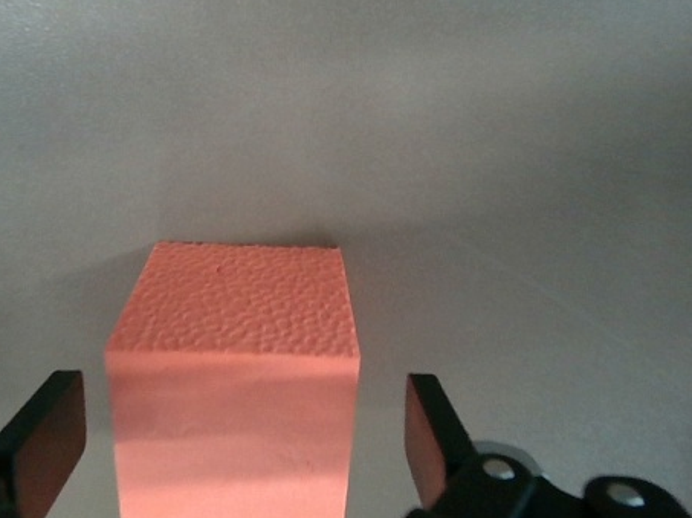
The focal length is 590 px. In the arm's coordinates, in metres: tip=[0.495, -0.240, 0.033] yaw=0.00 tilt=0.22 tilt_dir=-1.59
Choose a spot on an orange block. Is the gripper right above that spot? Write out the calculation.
Orange block: pixel (234, 401)
Where the gripper would land: (244, 410)
Offset right in the image ≈ -0.001 m
Offset up in the image ≈ 0.019 m
Image right, in the arm's axes = (cos(yaw), sin(yaw)) = (cos(0.00), sin(0.00)) = (1.000, 0.000)
Image up, in the arm's axes = (-sin(yaw), cos(yaw)) = (0.000, 1.000)
Move = offset right · image right + offset up · image up = -0.001 · (1.000, 0.000) + 0.019 · (0.000, 1.000) = (-0.001, 0.019) m
New position = tip + move = (0.495, -0.240) + (-0.001, 0.019) = (0.494, -0.221) m
Distance to move = √((-0.001)² + 0.019²) = 0.019 m
Lined up (within 0.02 m)? 0.019 < 0.02, so yes
